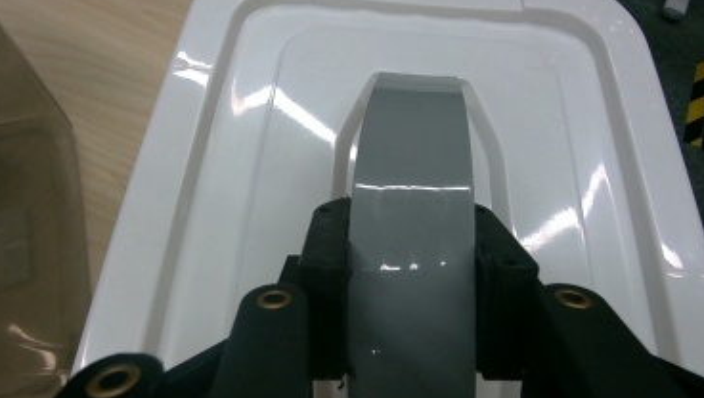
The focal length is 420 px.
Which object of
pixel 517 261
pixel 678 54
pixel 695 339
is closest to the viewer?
pixel 517 261

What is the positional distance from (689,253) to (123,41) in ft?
1.228

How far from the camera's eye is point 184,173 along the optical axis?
115mm

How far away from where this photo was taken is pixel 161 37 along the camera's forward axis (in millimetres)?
334

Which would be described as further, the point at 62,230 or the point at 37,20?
the point at 37,20

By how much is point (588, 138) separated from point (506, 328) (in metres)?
0.091

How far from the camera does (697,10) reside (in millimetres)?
1370

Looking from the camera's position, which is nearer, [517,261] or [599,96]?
[517,261]

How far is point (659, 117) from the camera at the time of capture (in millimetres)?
133

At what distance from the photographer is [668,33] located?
131.0 cm

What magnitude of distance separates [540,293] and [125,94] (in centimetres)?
32.4

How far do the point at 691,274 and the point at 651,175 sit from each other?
0.103ft

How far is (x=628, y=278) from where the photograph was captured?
10.8cm

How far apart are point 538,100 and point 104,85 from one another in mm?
303

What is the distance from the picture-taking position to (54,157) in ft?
0.902

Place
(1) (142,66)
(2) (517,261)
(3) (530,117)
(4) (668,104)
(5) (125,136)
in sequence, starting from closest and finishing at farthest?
(2) (517,261) → (3) (530,117) → (5) (125,136) → (1) (142,66) → (4) (668,104)

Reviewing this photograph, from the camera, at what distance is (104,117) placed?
299 millimetres

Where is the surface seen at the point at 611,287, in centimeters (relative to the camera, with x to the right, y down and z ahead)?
(6.8, 2.3, 10.7)

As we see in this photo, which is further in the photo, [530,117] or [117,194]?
[117,194]

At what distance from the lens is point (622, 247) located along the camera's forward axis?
0.113m

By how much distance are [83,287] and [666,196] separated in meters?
0.287

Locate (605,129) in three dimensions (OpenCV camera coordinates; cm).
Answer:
(8.5, -2.3, 13.7)

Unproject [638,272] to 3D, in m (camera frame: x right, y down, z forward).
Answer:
(0.076, 0.020, 0.108)
